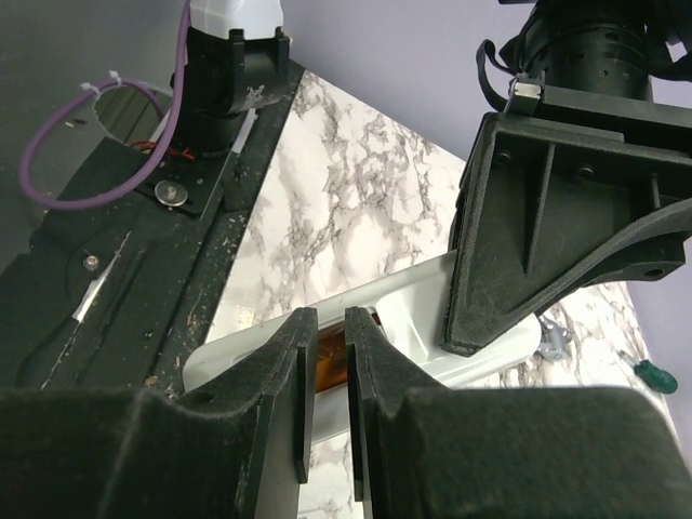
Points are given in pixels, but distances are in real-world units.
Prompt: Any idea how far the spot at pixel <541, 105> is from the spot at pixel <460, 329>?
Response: 8.9 centimetres.

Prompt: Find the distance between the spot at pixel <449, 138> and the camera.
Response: 75.0 centimetres.

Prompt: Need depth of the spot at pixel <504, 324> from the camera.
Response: 14.0 centimetres.

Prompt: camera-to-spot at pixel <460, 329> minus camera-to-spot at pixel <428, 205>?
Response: -48.0 centimetres.

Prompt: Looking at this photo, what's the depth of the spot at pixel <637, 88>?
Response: 17.4 centimetres.

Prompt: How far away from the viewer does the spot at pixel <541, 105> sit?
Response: 15.6 centimetres.

